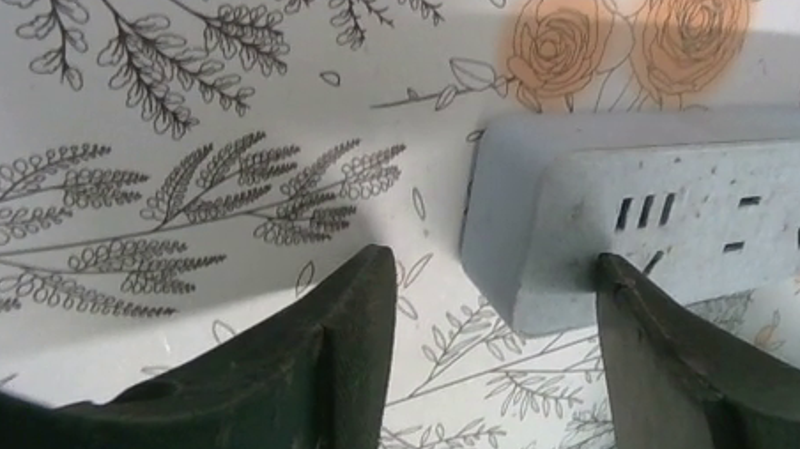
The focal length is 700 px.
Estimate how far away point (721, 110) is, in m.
0.19
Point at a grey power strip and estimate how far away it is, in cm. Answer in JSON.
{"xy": [724, 195], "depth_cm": 16.2}
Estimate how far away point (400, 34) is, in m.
0.13
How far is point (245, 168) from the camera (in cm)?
12.9
